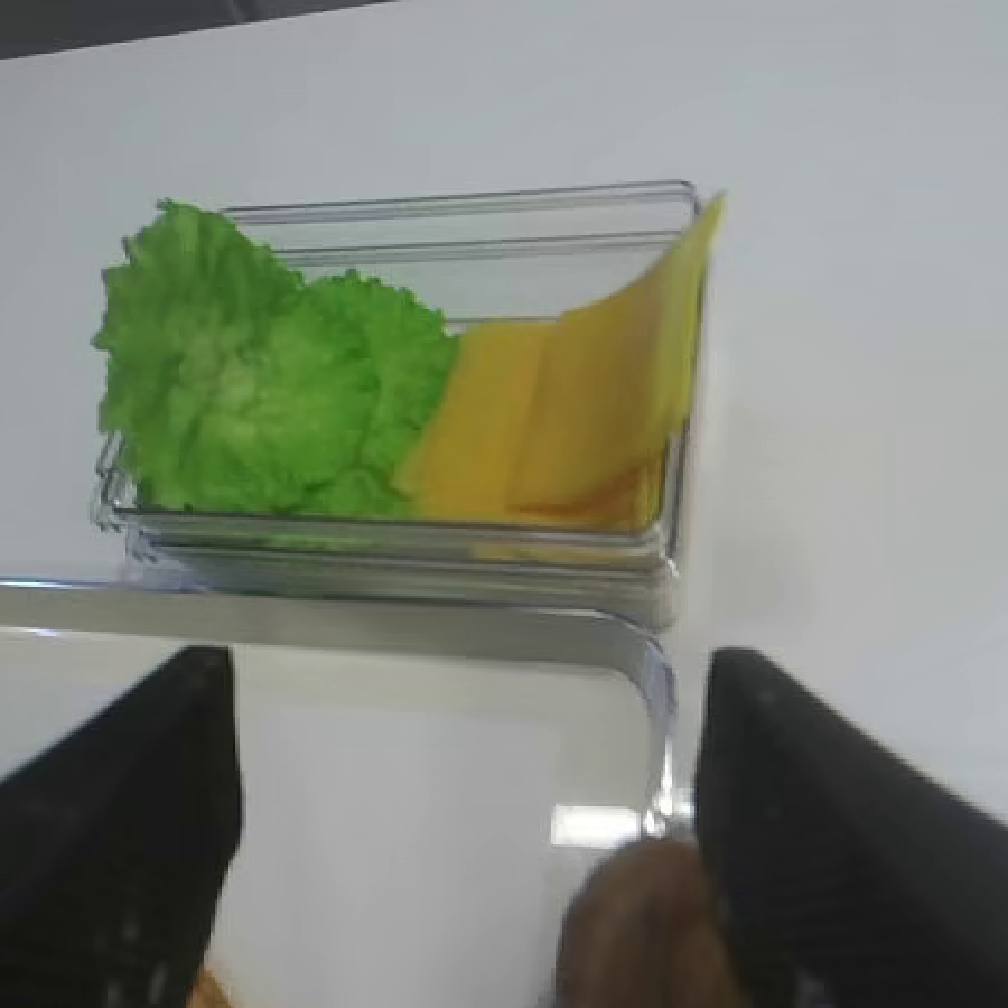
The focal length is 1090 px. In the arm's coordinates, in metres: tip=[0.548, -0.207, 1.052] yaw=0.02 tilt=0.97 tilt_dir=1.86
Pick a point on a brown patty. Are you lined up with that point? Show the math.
Brown patty: at (646, 973)
Where the gripper would land if lowered vertically: (714, 952)
Offset right in the picture ≈ -0.015 m
Offset up in the picture ≈ -0.005 m
Picture right, in the arm's axes = (cos(yaw), sin(yaw)) = (cos(0.02), sin(0.02)) = (1.000, 0.020)
Picture up, in the arm's axes = (-sin(yaw), cos(yaw)) = (-0.020, 1.000)
Move = offset right × picture right + offset up × picture up = -0.015 × (1.000, 0.020) + (-0.005) × (-0.020, 1.000) = (-0.015, -0.005) m
New position = tip + move = (0.548, -0.207) + (-0.015, -0.005) = (0.533, -0.212) m
Length of the move = √((-0.015)² + (-0.005)²) = 0.016 m
Lined up (within 0.02 m)? 0.016 < 0.02, so yes
